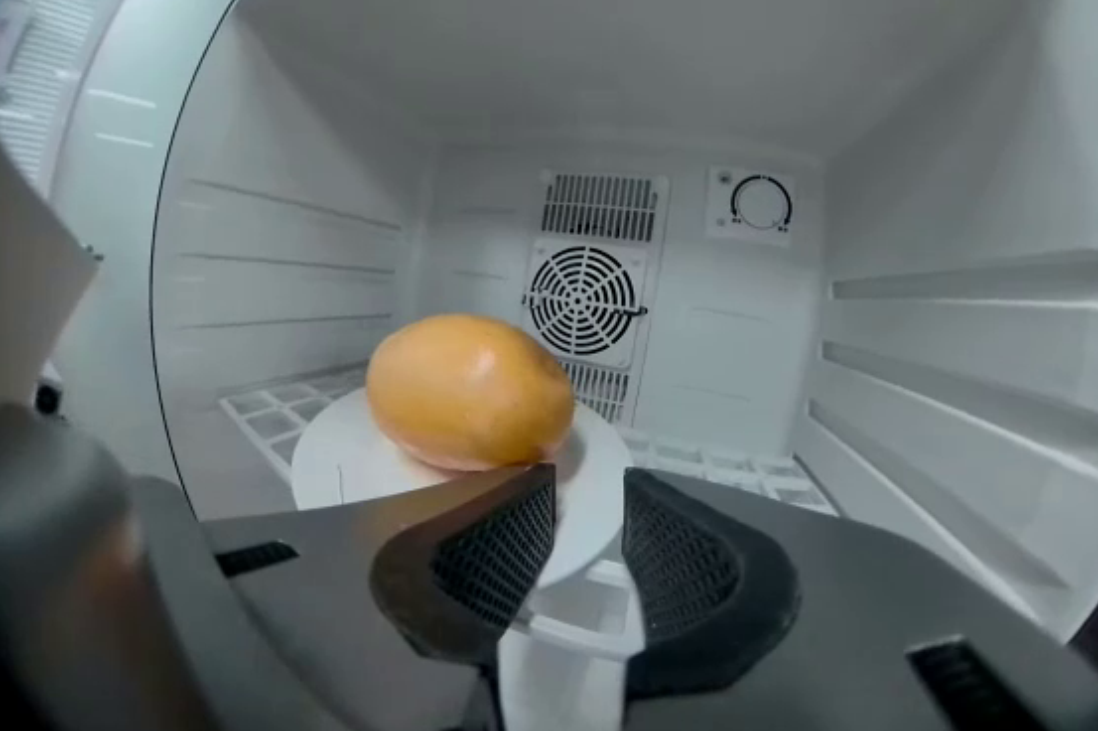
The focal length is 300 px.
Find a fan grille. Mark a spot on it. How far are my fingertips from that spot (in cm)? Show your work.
Where the fingertips would meet: at (571, 467), depth ≈ 10.7 cm
Fan grille: at (582, 300), depth ≈ 21.4 cm
Forward = object depth − fingertip depth = 21.4 − 10.7 = 10.7 cm
Right of the fingertips ≈ 0.1 cm
Down from the fingertips ≈ -7.1 cm
Straight-line distance = √(forward² + right² + down²) = √(10.7² + 0.1² + (-7.1)²) = 12.8 cm
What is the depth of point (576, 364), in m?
0.228
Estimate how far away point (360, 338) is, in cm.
21.8
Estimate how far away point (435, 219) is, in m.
0.252
